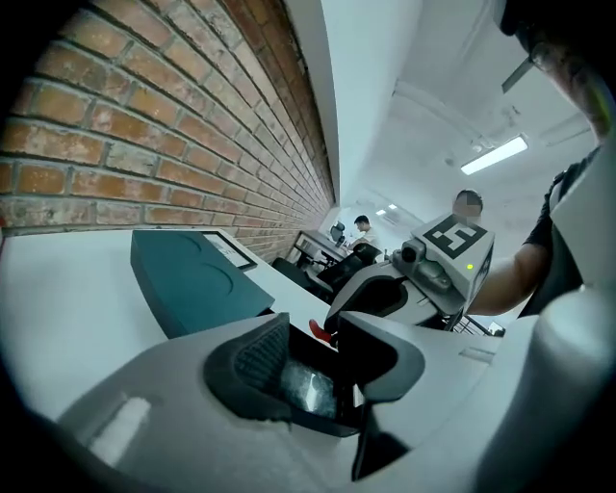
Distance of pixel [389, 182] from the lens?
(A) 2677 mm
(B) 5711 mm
A
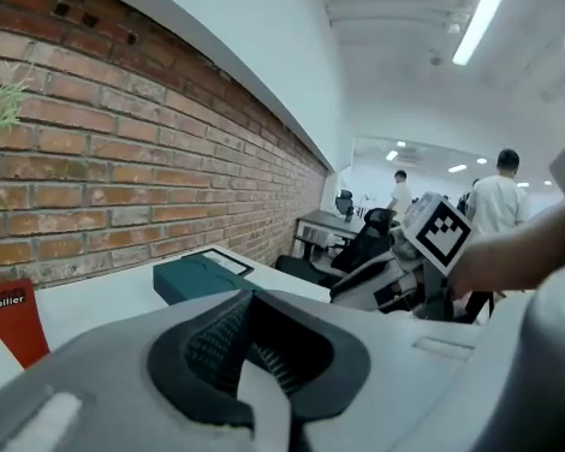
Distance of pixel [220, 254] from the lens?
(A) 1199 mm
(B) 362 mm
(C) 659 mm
C
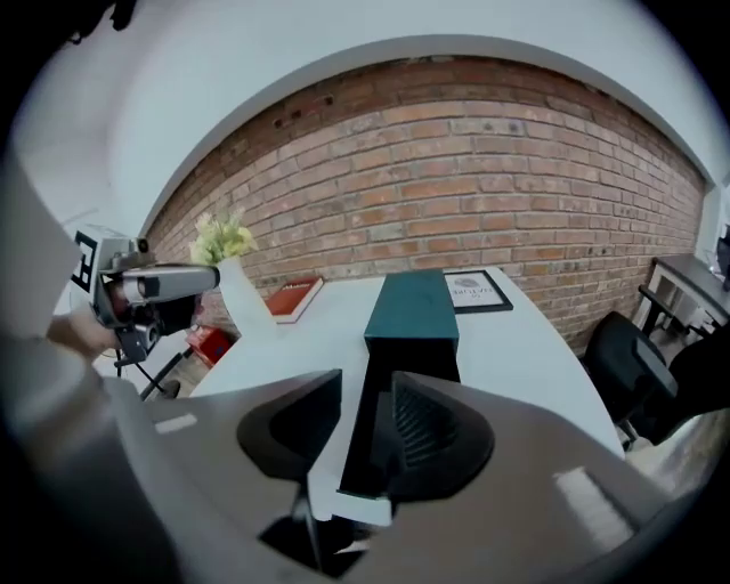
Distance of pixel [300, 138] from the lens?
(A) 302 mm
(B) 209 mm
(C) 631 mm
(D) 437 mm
D
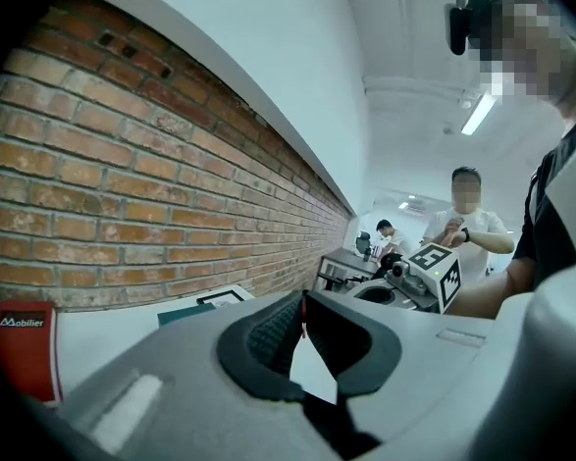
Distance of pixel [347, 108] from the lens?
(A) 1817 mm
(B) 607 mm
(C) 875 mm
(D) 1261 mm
C
